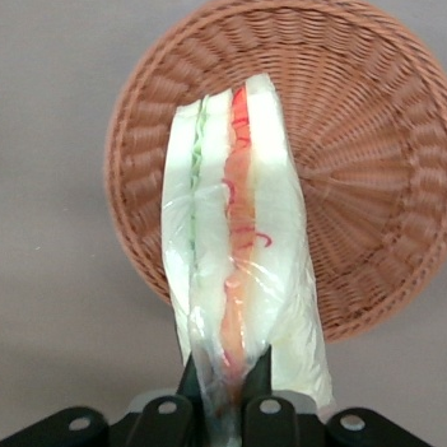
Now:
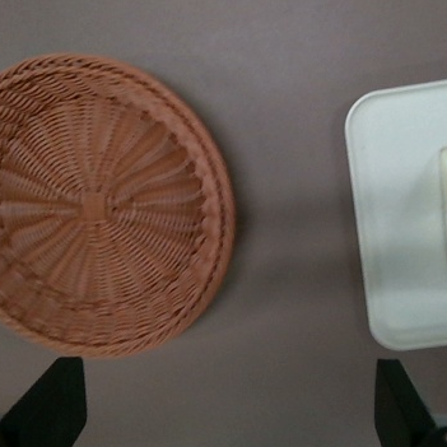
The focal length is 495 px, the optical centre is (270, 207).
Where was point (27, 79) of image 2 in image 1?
[272, 9]
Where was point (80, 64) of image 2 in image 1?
[342, 8]
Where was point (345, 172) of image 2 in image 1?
out of view
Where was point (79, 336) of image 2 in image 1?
hidden
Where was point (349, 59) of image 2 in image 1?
out of view
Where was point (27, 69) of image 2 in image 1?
out of view
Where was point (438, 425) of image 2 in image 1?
on the gripper
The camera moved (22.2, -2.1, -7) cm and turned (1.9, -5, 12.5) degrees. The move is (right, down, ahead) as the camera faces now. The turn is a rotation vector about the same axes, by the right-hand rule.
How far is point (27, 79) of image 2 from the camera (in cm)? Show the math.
Same point in image 1: (272, 9)
Lens distortion: small
Corrected for the turn = (272, 9) rotated by (-1.9, 5, -12.5) degrees = (274, 27)
Shift in x = 274 - 27 = 247 px
Pixels from centre = 274 - 270 = 4 px
Depth = (focal length * move right - pixels from centre * move ahead) / shift = (495 * 22.2 - 4 * (-7)) / 247 = (10989 - (-28)) / 247 = 11017 / 247 = 44.6 cm
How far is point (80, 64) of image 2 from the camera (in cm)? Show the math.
Same point in image 1: (342, 8)
Lens distortion: small
Corrected for the turn = (342, 8) rotated by (-1.9, 5, -12.5) degrees = (342, 9)
Shift in x = 342 - 80 = 262 px
Pixels from centre = 342 - 270 = 72 px
Depth = (focal length * move right - pixels from centre * move ahead) / shift = (495 * 22.2 - 72 * (-7)) / 262 = (10989 - (-504)) / 262 = 11493 / 262 = 43.9 cm
